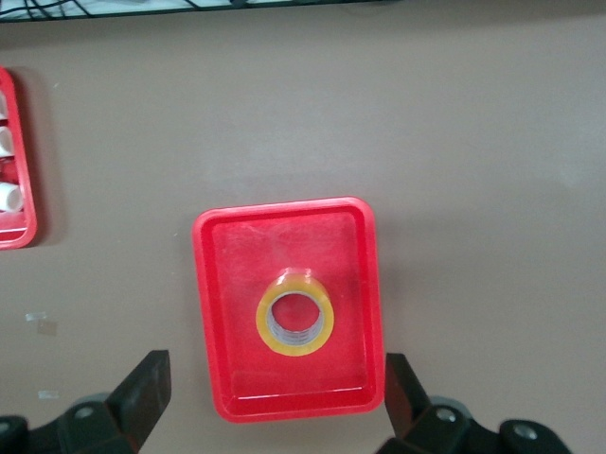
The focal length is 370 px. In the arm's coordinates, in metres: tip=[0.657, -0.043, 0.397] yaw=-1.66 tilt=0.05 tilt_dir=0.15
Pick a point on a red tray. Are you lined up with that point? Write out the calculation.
Red tray: pixel (247, 246)
Spot straight below the gripper: (298, 249)
Gap right in the picture ≈ -0.078 m
Gap up in the picture ≈ 0.006 m
Picture right, in the arm's axes = (cos(yaw), sin(yaw)) = (cos(-1.66), sin(-1.66)) = (-0.089, -0.996)
Picture up, in the arm's axes = (-sin(yaw), cos(yaw)) = (0.996, -0.089)
Move = gap right × picture right + gap up × picture up = -0.078 × (-0.089, -0.996) + 0.006 × (0.996, -0.089) = (0.013, 0.077) m
Target = tip + move = (0.657, -0.043) + (0.013, 0.077) = (0.670, 0.034) m
Length of the move = √(0.013² + 0.077²) = 0.078 m
Lined up (within 0.02 m)? 0.078 ≥ 0.02, so no
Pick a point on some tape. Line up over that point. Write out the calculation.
Tape: pixel (287, 342)
Spot straight below the gripper: (298, 249)
Gap right in the picture ≈ -0.018 m
Gap up in the picture ≈ -0.132 m
Picture right, in the arm's axes = (cos(yaw), sin(yaw)) = (cos(-1.66), sin(-1.66)) = (-0.089, -0.996)
Picture up, in the arm's axes = (-sin(yaw), cos(yaw)) = (0.996, -0.089)
Move = gap right × picture right + gap up × picture up = -0.018 × (-0.089, -0.996) + (-0.132) × (0.996, -0.089) = (-0.130, 0.030) m
Target = tip + move = (0.657, -0.043) + (-0.130, 0.030) = (0.527, -0.013) m
Length of the move = √((-0.130)² + 0.030²) = 0.133 m
Lined up to begin with (within 0.02 m)? 0.133 ≥ 0.02, so no
